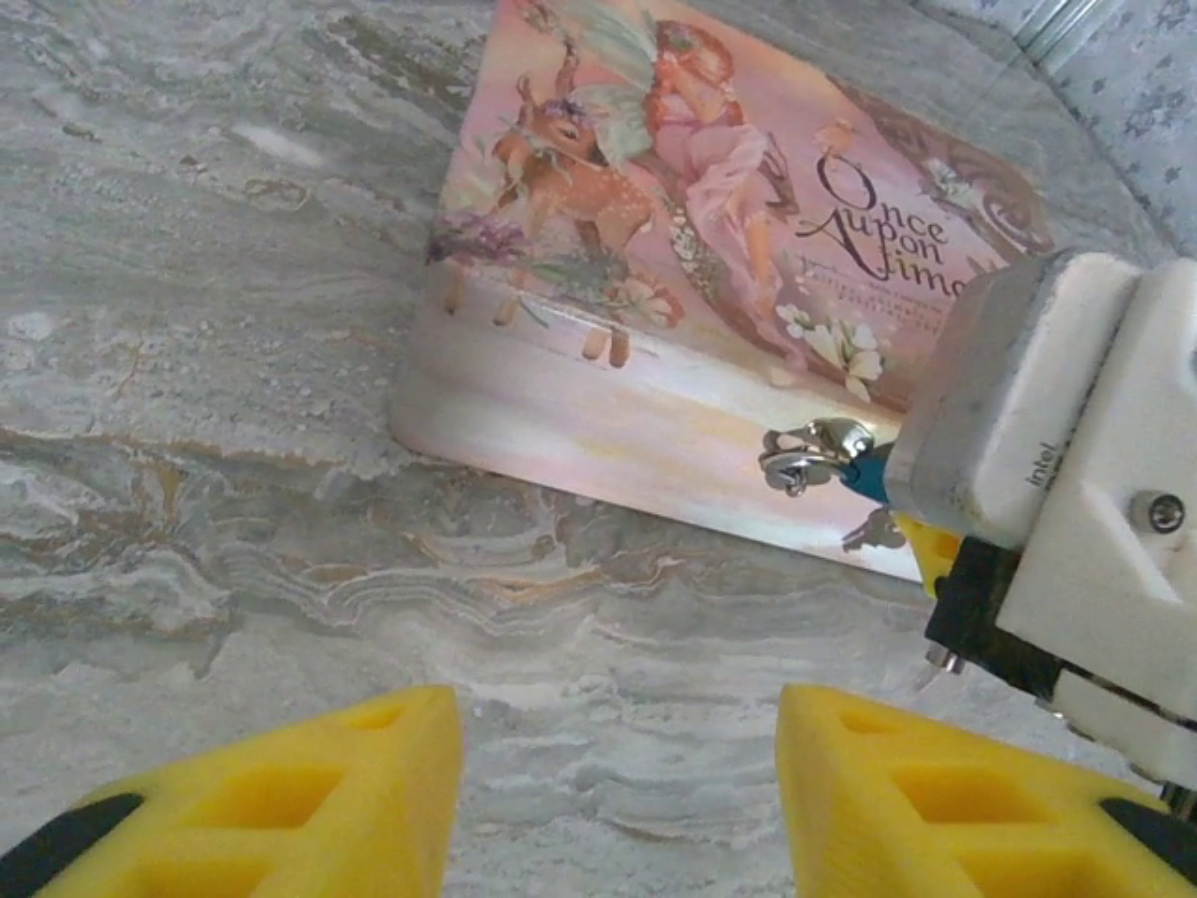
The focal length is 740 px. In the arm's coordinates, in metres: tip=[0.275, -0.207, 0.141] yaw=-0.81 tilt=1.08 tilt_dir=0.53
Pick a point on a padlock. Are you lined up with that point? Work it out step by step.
Padlock: at (865, 479)
Where the gripper would land if lowered vertically: (427, 830)
Error right in the picture ≈ 0.098 m
Error up in the picture ≈ 0.087 m
Picture right, in the arm's axes = (cos(yaw), sin(yaw)) = (cos(-0.81), sin(-0.81)) = (0.689, -0.724)
Picture up, in the arm's axes = (-sin(yaw), cos(yaw)) = (0.724, 0.689)
Move = error right × picture right + error up × picture up = 0.098 × (0.689, -0.724) + 0.087 × (0.724, 0.689) = (0.131, -0.011) m
Goal = tip + move = (0.275, -0.207) + (0.131, -0.011) = (0.406, -0.218) m
Distance to move = √(0.131² + (-0.011)²) = 0.131 m
Lined up (within 0.02 m)? 0.131 ≥ 0.02, so no
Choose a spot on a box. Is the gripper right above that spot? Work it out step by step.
Box: at (711, 225)
Where the gripper would land if lowered vertically: (427, 830)
Error right in the picture ≈ 0.046 m
Error up in the picture ≈ 0.156 m
Picture right, in the arm's axes = (cos(yaw), sin(yaw)) = (cos(-0.81), sin(-0.81)) = (0.689, -0.724)
Picture up, in the arm's axes = (-sin(yaw), cos(yaw)) = (0.724, 0.689)
Move = error right × picture right + error up × picture up = 0.046 × (0.689, -0.724) + 0.156 × (0.724, 0.689) = (0.145, 0.074) m
Goal = tip + move = (0.275, -0.207) + (0.145, 0.074) = (0.420, -0.133) m
Distance to move = √(0.145² + 0.074²) = 0.163 m
Lined up (within 0.02 m)? 0.163 ≥ 0.02, so no
